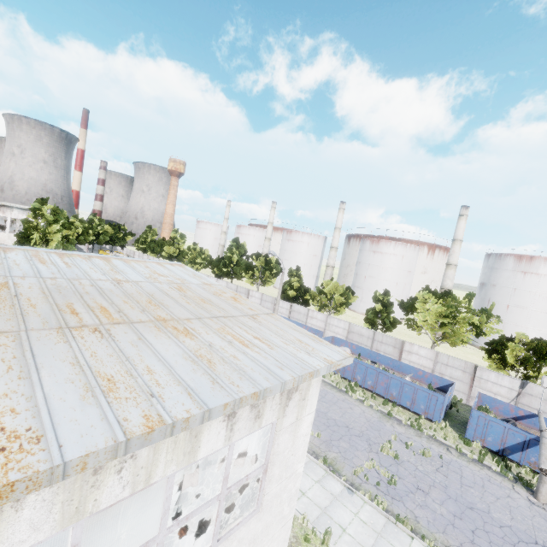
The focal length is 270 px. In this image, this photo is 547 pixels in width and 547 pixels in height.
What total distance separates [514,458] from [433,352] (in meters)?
10.2

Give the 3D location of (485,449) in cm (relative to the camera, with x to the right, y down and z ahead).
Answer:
(1353, 1124, 1742)

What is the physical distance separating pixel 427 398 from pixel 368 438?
6661 millimetres

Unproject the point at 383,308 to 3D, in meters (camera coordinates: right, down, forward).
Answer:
(13.89, 4.38, 34.59)

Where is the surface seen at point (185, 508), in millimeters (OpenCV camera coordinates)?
(-3052, 8125, 9438)

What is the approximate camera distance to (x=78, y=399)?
3080 mm

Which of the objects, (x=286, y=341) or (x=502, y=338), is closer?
(x=286, y=341)

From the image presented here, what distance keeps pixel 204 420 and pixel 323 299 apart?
3520cm

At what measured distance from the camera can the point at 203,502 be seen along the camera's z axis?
176 inches

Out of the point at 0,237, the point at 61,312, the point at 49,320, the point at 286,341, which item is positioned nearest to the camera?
the point at 49,320

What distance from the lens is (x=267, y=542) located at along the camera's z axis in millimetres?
6059

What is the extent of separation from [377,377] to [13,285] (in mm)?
23776

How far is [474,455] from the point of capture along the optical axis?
1691 cm

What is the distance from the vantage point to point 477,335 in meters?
26.9

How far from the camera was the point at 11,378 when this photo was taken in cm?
313

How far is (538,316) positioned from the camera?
4325 centimetres

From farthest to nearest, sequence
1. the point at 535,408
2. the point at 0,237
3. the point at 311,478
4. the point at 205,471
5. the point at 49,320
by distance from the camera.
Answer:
the point at 0,237, the point at 535,408, the point at 311,478, the point at 205,471, the point at 49,320

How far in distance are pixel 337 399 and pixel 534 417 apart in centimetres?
1384

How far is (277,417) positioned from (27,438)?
396cm

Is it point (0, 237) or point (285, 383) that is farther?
point (0, 237)

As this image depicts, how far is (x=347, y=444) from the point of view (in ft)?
52.6

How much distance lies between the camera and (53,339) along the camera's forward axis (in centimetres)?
406

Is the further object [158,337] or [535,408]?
[535,408]
